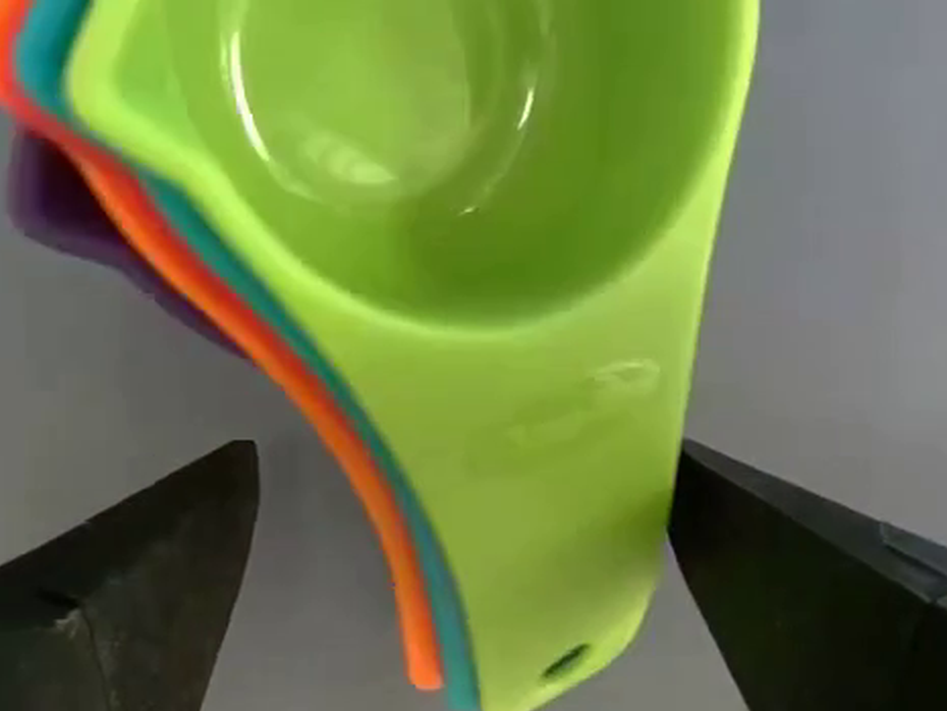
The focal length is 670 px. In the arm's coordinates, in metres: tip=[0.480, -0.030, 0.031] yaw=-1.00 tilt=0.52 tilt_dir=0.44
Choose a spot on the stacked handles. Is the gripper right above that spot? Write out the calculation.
Stacked handles: pixel (581, 469)
Where the gripper would land: (474, 483)
Error right in the picture ≈ 0.007 m
Error up in the picture ≈ 0.002 m
Picture right, in the arm's axes = (cos(yaw), sin(yaw)) = (cos(-1.00), sin(-1.00)) = (0.540, -0.841)
Picture up, in the arm's axes = (-sin(yaw), cos(yaw)) = (0.841, 0.540)
Move = error right × picture right + error up × picture up = 0.007 × (0.540, -0.841) + 0.002 × (0.841, 0.540) = (0.005, -0.005) m
Target = tip + move = (0.480, -0.030) + (0.005, -0.005) = (0.485, -0.035) m
Distance to move = √(0.005² + (-0.005)²) = 0.007 m
Lined up (within 0.02 m)? 0.007 < 0.02, so yes
